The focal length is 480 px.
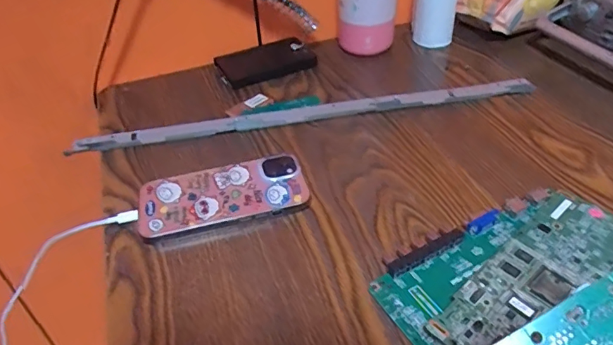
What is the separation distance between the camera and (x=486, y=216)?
0.376m

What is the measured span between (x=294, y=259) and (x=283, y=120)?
184 millimetres

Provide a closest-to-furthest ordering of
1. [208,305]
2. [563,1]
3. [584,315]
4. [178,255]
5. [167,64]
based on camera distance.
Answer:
1. [584,315]
2. [208,305]
3. [178,255]
4. [563,1]
5. [167,64]

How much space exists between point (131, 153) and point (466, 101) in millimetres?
361

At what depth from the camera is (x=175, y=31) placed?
1.991 feet

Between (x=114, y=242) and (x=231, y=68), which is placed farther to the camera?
(x=231, y=68)

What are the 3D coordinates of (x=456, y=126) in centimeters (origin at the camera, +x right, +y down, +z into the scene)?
(15.1, -4.6, 48.5)

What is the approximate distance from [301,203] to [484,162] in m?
0.175

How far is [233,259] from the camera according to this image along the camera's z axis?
380mm

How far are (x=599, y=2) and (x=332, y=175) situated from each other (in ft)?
1.204

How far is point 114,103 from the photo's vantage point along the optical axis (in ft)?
1.891

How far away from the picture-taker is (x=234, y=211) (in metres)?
0.405

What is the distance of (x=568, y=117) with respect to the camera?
492 mm

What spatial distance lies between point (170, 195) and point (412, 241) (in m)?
0.211

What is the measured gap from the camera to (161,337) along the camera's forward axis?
330 mm

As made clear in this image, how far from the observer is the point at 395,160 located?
453 mm

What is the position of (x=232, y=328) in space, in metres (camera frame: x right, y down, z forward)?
(-0.052, 0.108, 0.335)

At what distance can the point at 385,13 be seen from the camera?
1.882 ft

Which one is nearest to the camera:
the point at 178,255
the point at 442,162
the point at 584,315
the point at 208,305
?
the point at 584,315

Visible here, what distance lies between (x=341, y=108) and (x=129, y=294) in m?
0.277

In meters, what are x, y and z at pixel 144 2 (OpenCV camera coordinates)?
(-0.176, -0.184, 0.525)

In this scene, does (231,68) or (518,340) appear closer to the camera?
(518,340)

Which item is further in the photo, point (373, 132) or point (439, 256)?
point (373, 132)
